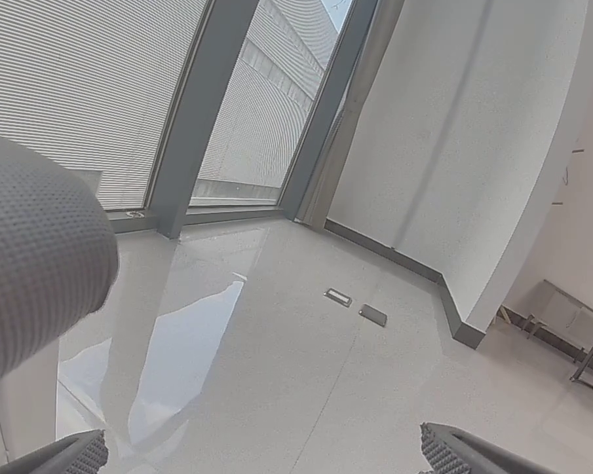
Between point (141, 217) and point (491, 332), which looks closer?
point (141, 217)

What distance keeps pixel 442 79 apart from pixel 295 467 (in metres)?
2.828

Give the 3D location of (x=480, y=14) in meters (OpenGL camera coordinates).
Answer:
(1.515, 1.790, -2.335)

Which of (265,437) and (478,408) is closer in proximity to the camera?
(265,437)

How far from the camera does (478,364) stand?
1.339 meters

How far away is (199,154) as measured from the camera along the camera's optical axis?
1255 mm

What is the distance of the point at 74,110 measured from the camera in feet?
2.762

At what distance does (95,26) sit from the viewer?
2.587ft

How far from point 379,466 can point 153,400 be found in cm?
46.6

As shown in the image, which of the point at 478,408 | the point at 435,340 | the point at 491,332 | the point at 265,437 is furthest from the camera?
the point at 491,332

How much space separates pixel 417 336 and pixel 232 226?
42.27 inches

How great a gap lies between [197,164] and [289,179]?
1422 mm

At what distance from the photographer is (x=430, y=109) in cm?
256.2

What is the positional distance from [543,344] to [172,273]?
2.726 metres

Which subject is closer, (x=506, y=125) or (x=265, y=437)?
(x=265, y=437)

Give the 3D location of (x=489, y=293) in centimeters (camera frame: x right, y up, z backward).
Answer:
(91.9, -25.1, -149.9)

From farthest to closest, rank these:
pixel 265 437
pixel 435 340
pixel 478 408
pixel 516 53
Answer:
pixel 516 53
pixel 435 340
pixel 478 408
pixel 265 437

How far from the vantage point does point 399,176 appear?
8.865 feet

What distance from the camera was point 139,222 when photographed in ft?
3.926

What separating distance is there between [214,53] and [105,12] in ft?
1.459

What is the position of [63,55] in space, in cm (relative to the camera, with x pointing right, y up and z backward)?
(-61.4, 51.6, -73.8)

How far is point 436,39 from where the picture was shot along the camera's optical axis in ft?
8.095

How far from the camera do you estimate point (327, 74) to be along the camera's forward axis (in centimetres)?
246.8
